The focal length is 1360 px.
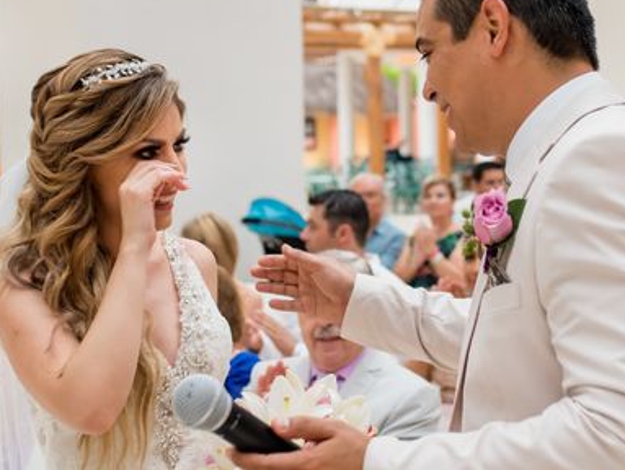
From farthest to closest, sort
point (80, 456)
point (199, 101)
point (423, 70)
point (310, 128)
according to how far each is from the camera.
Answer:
point (310, 128)
point (199, 101)
point (80, 456)
point (423, 70)

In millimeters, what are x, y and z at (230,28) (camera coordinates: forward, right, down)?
(5883, -350, -884)

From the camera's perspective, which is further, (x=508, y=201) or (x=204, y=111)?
(x=204, y=111)

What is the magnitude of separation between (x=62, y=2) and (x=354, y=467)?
399 centimetres

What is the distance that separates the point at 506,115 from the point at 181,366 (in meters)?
0.96

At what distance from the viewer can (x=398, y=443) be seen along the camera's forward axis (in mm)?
1510

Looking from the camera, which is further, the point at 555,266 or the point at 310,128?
the point at 310,128

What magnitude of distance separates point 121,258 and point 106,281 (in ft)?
0.37

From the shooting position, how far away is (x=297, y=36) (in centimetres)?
625

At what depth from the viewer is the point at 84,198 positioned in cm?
245

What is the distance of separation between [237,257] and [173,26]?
40.5 inches

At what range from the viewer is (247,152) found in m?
6.08

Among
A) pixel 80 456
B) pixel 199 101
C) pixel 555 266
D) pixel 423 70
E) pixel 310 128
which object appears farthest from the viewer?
pixel 310 128

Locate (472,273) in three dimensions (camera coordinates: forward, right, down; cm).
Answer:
(590, 70, 17)

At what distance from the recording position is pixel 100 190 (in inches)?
97.4

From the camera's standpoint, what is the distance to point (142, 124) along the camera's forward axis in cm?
240

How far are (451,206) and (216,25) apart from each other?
11.5 feet

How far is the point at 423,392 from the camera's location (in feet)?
12.6

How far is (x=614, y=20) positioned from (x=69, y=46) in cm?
454

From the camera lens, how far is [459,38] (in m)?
1.70

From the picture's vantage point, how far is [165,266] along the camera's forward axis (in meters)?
2.59

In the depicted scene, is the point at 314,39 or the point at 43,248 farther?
the point at 314,39

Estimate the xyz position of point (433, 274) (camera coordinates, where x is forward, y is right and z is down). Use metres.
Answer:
(7.21, 0.64, 0.21)
